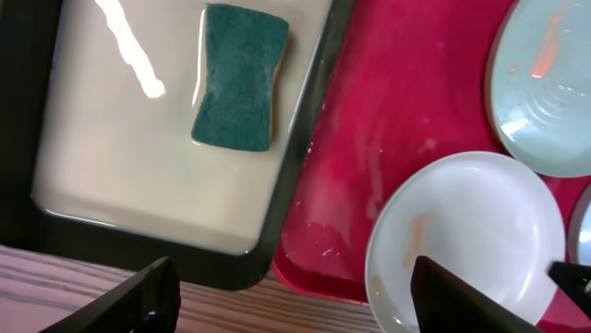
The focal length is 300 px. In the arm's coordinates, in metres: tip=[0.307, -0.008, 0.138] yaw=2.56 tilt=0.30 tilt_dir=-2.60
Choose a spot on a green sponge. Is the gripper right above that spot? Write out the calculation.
Green sponge: pixel (245, 31)
Where the gripper would land: (270, 175)
Offset right in the picture ~ -0.017 m
Offset up in the picture ~ 0.100 m
Picture right, in the arm's axes = (cos(yaw), sin(yaw)) = (cos(2.56), sin(2.56)) = (-0.836, 0.549)
Picture up, in the arm's axes = (-sin(yaw), cos(yaw)) = (-0.549, -0.836)
Move = offset right * picture right + offset up * picture up = -0.017 * (-0.836, 0.549) + 0.100 * (-0.549, -0.836) = (-0.041, -0.093) m
Goal = tip + move = (0.307, -0.008) + (-0.041, -0.093) = (0.266, -0.101) m
Distance to move = sqrt((-0.041)**2 + (-0.093)**2) = 0.102 m
Lined up (within 0.02 m)? 0.102 >= 0.02, so no
